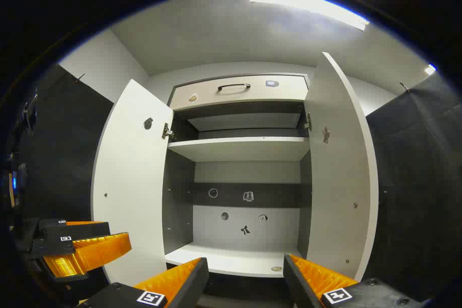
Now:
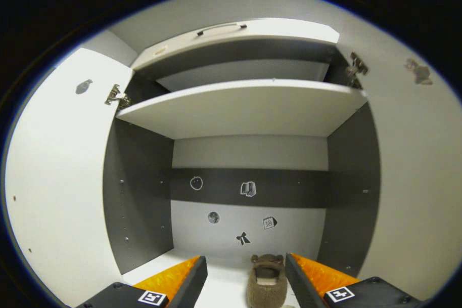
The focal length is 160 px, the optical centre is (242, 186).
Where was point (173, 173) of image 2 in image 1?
[194, 186]
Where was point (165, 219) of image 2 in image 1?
[189, 218]
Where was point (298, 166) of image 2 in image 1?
[280, 181]
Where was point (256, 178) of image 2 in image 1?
[253, 189]
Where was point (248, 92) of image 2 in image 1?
[250, 143]
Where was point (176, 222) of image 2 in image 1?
[196, 221]
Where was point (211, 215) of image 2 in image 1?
[223, 214]
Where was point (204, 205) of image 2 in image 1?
[218, 208]
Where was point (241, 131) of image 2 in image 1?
[243, 159]
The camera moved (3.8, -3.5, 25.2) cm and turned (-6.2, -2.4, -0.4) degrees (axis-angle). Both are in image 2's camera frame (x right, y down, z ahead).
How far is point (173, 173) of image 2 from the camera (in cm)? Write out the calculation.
Same point in image 1: (194, 186)
Lens distortion: too large to triangulate
Estimated depth ≈ 50.5 cm
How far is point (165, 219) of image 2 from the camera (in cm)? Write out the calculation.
Same point in image 1: (189, 218)
Lens distortion: too large to triangulate
Estimated depth ≈ 48.0 cm
